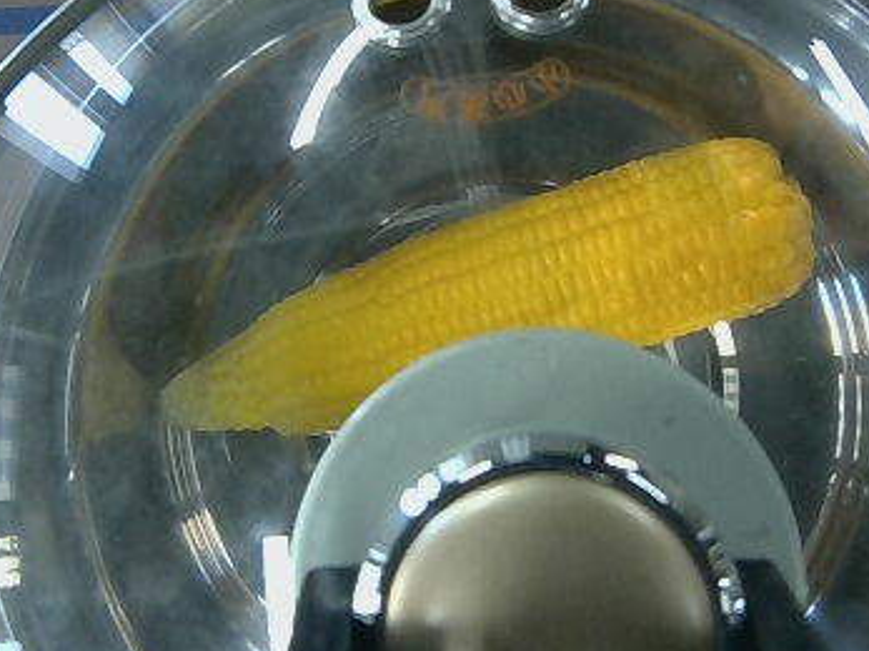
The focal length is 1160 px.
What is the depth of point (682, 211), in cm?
26.1
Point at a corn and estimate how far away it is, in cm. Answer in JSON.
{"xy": [672, 244], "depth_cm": 26.4}
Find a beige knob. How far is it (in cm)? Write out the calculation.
Location: (554, 627)
Opposite edges: (384, 635), (722, 635)
Size in pixels = 722 - 384 = 338 px
Physical size ≈ 4.0 cm
Depth = focal length * physical size / size in pixels = 1160 * 4.0 / 338 = 13.7 cm
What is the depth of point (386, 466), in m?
0.161
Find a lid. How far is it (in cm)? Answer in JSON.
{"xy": [404, 38], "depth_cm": 23.1}
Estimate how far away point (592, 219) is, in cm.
26.7
